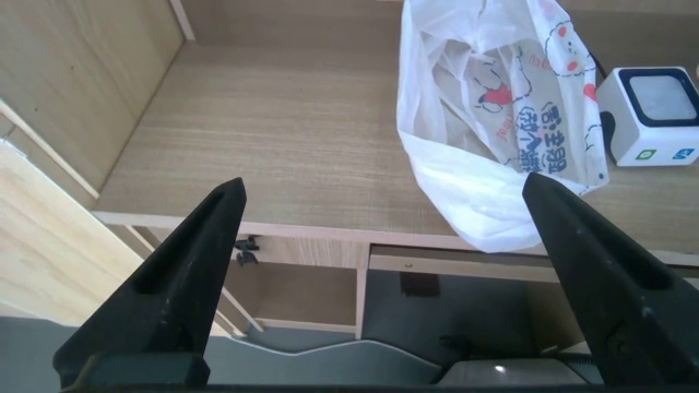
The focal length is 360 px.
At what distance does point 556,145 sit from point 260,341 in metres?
0.867

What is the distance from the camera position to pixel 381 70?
54.0cm

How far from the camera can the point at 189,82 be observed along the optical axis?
0.517m

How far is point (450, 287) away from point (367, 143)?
743mm

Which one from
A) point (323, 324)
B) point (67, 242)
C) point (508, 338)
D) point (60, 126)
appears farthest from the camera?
point (508, 338)

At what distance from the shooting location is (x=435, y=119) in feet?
1.438

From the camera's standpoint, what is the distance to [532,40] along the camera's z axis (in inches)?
18.54

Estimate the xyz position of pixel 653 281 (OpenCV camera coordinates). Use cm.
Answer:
(7.2, 1.8, 8.4)

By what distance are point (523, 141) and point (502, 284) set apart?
0.754 metres

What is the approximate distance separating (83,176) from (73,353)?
409 mm

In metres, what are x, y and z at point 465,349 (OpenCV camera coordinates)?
(0.316, 0.400, 0.970)

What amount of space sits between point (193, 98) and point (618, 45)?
26.63 inches

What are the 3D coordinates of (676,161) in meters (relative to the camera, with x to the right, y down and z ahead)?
(0.398, -0.051, 0.433)

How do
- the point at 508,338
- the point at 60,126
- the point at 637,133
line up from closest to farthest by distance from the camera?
the point at 60,126, the point at 637,133, the point at 508,338

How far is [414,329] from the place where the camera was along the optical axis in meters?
0.999

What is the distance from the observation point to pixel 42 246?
50.1 cm

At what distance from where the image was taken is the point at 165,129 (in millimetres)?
466

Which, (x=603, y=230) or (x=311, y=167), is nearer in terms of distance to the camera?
(x=603, y=230)

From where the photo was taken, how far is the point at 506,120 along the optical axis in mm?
475

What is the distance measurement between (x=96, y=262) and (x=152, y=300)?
1.897ft

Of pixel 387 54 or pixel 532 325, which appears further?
pixel 532 325

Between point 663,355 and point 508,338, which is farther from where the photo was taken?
point 508,338

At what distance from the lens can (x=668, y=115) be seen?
413 millimetres
